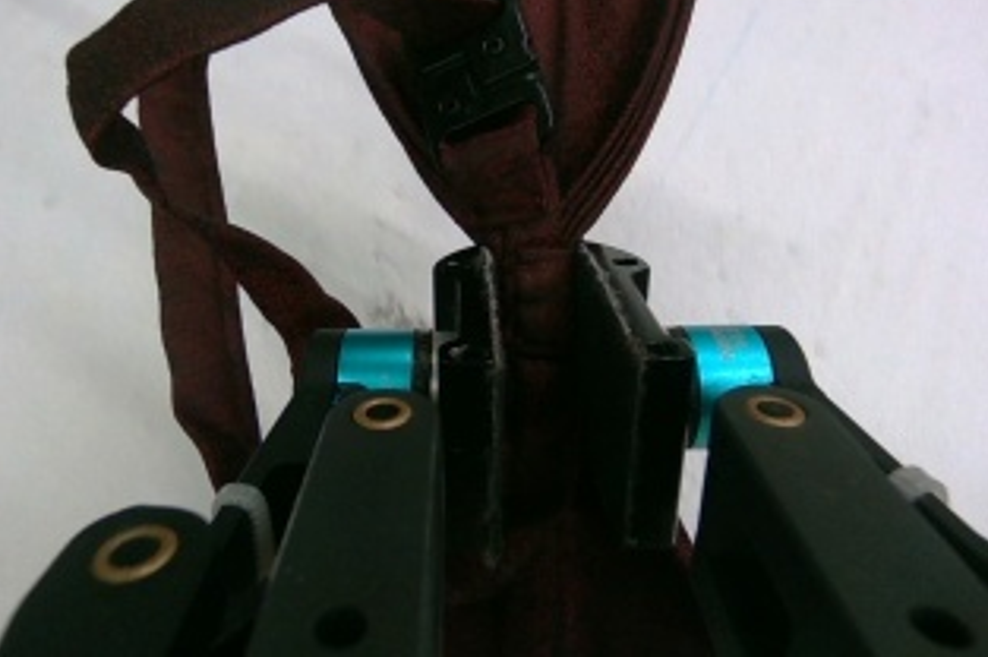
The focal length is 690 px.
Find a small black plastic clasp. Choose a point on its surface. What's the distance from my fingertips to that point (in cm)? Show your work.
Where the fingertips would meet: pixel (517, 317), depth ≈ 11.2 cm
Small black plastic clasp: pixel (481, 77), depth ≈ 9.3 cm
Forward = object depth - fingertip depth = 9.3 - 11.2 = -1.9 cm
Right of the fingertips ≈ -0.6 cm
Down from the fingertips ≈ -3.4 cm
Total distance = sqrt(forward^2 + right^2 + down^2) = sqrt((-1.9)^2 + (-0.6)^2 + (-3.4)^2) = 3.9 cm
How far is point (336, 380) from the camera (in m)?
0.08
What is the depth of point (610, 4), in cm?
9.8
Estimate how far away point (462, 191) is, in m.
0.10
